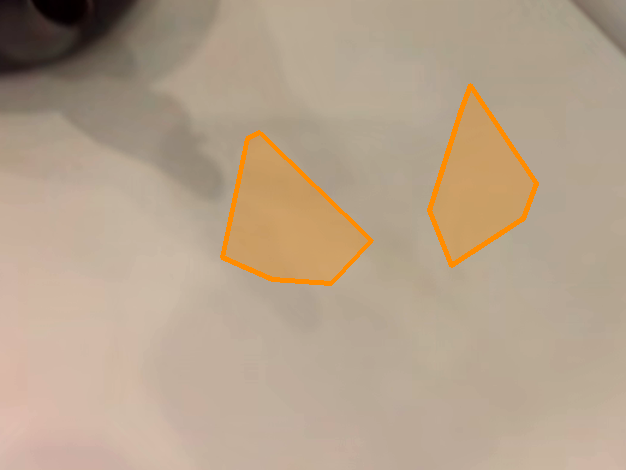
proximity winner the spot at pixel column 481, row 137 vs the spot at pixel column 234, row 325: spot at pixel column 234, row 325
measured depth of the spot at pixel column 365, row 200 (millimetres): 270
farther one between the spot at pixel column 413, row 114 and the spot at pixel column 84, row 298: spot at pixel column 413, row 114
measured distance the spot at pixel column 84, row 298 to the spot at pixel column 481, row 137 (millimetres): 163
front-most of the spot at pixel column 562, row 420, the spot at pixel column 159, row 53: spot at pixel column 562, row 420
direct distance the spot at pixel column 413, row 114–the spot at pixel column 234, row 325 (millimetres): 116
